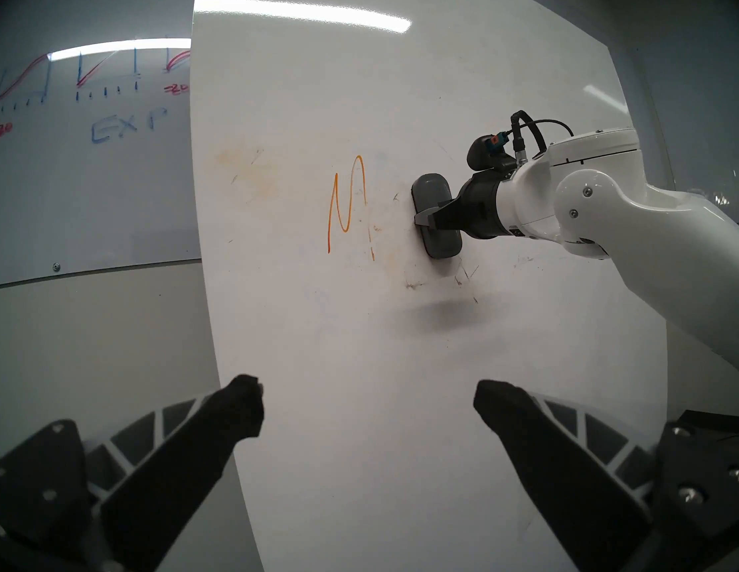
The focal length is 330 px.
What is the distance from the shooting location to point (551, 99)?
640 mm

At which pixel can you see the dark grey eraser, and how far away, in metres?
(442,244), 0.460 metres

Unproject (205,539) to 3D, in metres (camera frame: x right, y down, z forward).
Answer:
(-0.324, 0.496, 0.535)

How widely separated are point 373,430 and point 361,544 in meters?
0.161

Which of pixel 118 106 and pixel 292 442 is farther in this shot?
pixel 118 106

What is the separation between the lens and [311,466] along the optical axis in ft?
1.220

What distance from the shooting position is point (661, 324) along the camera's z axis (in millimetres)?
826

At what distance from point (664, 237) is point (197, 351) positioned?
0.672 metres

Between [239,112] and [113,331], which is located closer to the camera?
[239,112]

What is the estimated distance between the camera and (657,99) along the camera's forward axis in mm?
1562

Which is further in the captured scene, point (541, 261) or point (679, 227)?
point (541, 261)

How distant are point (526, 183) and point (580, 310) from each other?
467mm

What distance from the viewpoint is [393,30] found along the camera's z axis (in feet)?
1.550

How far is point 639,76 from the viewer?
1616 mm

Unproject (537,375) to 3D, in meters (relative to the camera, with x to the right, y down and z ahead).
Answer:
(0.310, 0.162, 0.563)

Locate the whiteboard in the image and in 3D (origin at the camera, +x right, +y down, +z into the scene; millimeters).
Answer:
[363, 341], at (-7, 71, 417)

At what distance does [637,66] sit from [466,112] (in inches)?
84.07

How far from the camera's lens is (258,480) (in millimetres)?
342

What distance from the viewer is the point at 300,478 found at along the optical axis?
1.197 ft
